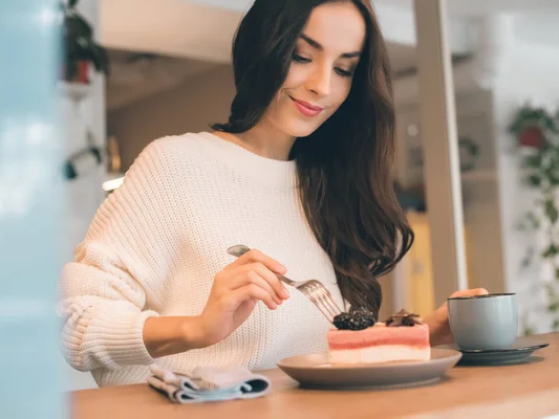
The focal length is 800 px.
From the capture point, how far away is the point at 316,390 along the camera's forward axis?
0.93 meters

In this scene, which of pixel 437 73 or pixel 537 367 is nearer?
pixel 537 367

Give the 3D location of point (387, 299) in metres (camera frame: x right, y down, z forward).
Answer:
(0.76, 0.63, 5.60)

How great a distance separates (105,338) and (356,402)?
578 mm

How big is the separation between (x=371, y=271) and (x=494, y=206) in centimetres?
262

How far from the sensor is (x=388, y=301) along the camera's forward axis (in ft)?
18.3

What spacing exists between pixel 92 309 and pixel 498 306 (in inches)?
25.1

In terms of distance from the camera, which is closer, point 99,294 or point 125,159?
point 99,294

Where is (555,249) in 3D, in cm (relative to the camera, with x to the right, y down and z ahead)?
(146, 21, 421)

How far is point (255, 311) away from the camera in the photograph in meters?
1.49

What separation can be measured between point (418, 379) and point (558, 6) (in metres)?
3.59

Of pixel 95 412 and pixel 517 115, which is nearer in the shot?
pixel 95 412

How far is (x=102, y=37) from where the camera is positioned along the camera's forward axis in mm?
4406

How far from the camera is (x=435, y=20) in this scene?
3511 millimetres

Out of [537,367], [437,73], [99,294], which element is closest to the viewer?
[537,367]

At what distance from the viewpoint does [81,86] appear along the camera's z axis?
3332 mm

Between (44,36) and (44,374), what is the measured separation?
0.16 meters

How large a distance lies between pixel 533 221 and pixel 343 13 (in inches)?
119

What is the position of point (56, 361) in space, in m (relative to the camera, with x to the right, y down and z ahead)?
(-0.11, 0.07, 0.38)

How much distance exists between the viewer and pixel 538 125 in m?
4.31

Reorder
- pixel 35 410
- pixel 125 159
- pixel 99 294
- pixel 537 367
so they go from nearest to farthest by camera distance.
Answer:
1. pixel 35 410
2. pixel 537 367
3. pixel 99 294
4. pixel 125 159

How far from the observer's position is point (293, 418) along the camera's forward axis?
0.76m

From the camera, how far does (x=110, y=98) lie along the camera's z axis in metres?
6.95
